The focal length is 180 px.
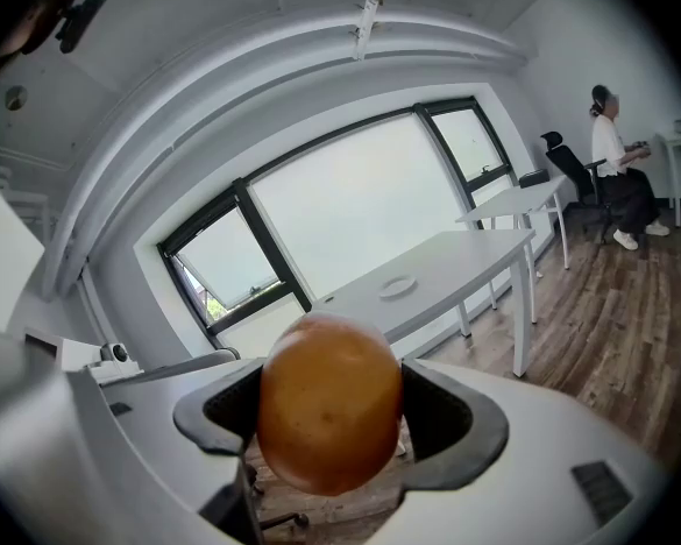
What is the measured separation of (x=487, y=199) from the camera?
1389mm

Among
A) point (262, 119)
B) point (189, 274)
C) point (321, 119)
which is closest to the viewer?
point (262, 119)

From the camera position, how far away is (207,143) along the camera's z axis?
0.800m

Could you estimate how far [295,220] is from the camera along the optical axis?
4.171 feet

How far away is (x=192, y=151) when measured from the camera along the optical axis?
0.792 metres

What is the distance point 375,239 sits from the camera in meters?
1.357

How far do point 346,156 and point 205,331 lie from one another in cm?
184.1

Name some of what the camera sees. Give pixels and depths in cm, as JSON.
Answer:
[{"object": "food", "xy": [330, 401], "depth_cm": 6.6}]

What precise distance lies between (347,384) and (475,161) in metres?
2.126

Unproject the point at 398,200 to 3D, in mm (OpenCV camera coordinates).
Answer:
(469, -572, 1327)

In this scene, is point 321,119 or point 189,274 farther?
point 189,274

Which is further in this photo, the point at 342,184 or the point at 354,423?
the point at 342,184

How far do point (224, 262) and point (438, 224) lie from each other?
1888 mm

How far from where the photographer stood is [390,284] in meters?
0.687

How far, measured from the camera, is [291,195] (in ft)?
4.060

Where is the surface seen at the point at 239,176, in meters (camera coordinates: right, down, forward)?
(-0.723, -0.696, 1.065)

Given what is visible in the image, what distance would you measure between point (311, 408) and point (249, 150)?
125.2 cm

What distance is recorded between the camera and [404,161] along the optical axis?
50.40 inches
